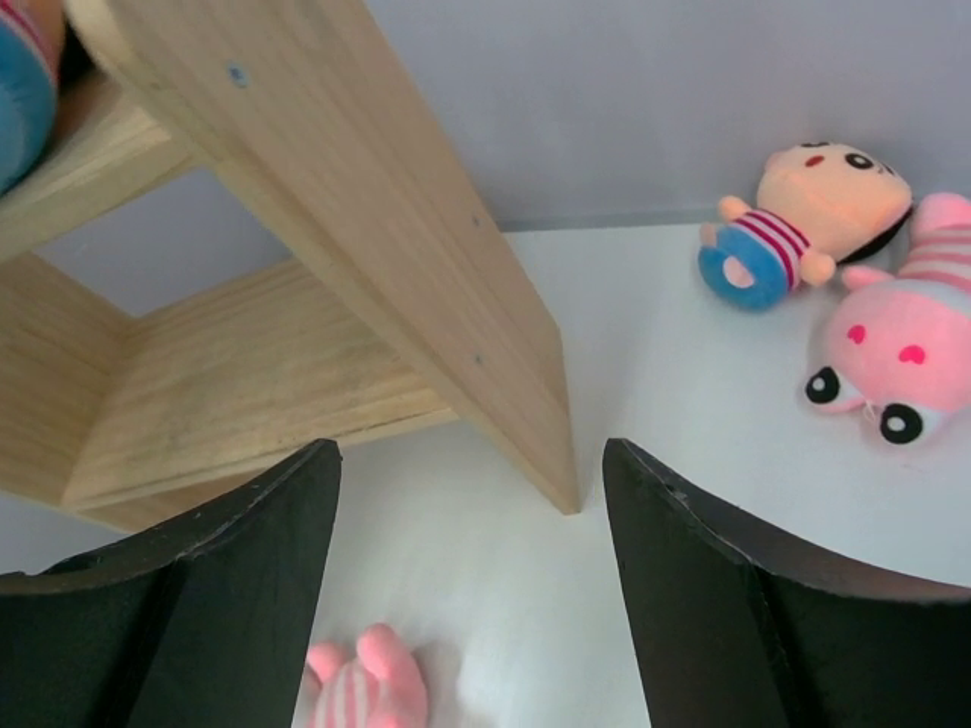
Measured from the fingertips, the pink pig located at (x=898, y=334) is 386 millimeters away.
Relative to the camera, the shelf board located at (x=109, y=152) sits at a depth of 220 millimeters.
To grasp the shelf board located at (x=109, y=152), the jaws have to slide left.
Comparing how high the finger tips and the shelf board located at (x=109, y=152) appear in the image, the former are lower.
